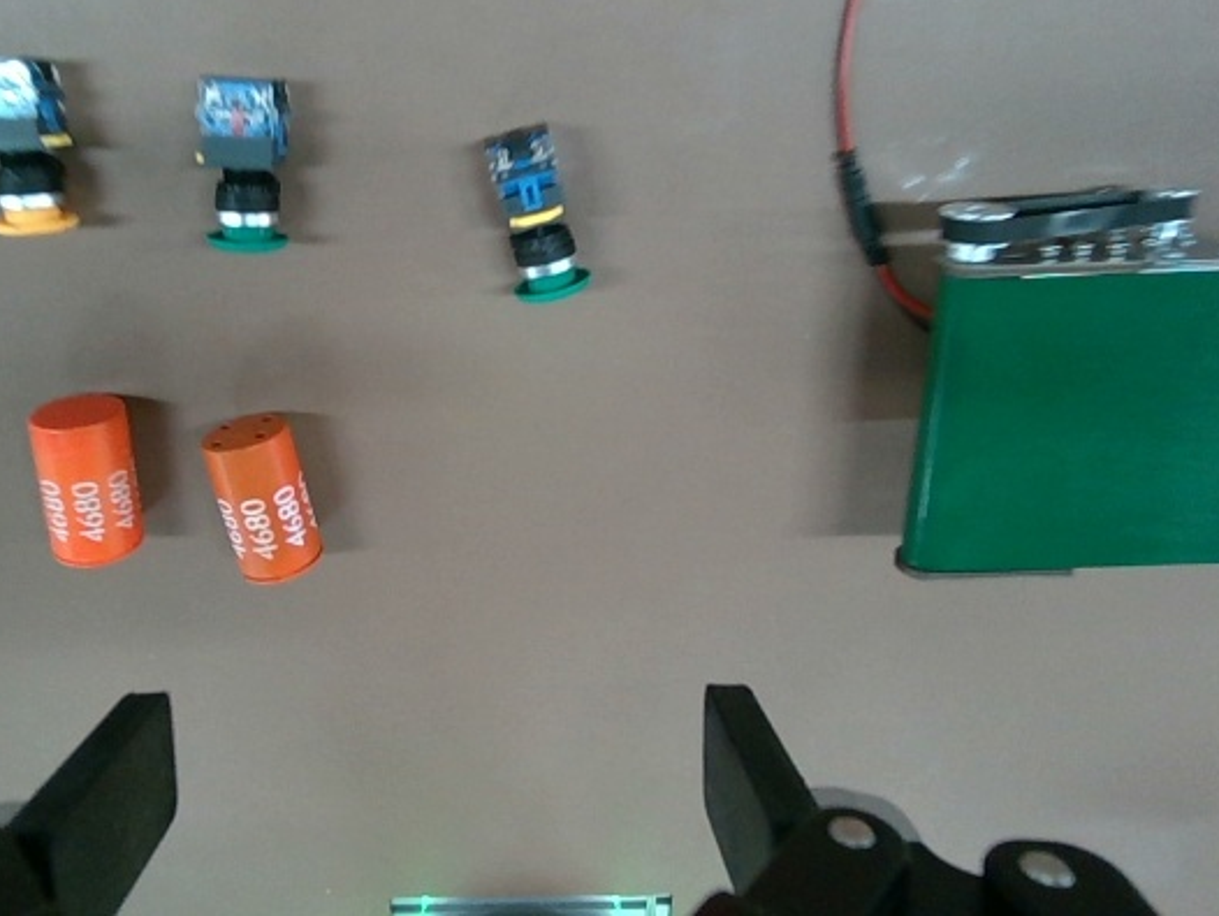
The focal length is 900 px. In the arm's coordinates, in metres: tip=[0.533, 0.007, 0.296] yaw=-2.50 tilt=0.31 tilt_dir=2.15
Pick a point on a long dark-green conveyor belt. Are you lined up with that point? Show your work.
Long dark-green conveyor belt: pixel (1085, 406)
Going straight down, the gripper lands at: (490, 253)
Offset right in the picture ≈ 0.269 m
Offset up in the picture ≈ -0.056 m
Picture right, in the arm's axes = (cos(yaw), sin(yaw)) = (cos(-2.50), sin(-2.50)) = (-0.801, -0.598)
Picture up, in the arm's axes = (-sin(yaw), cos(yaw)) = (0.598, -0.801)
Move = offset right × picture right + offset up × picture up = 0.269 × (-0.801, -0.598) + (-0.056) × (0.598, -0.801) = (-0.249, -0.116) m
Goal = tip + move = (0.533, 0.007) + (-0.249, -0.116) = (0.284, -0.109) m
Length of the move = √((-0.249)² + (-0.116)²) = 0.275 m
Lined up (within 0.02 m)? 0.275 ≥ 0.02, so no
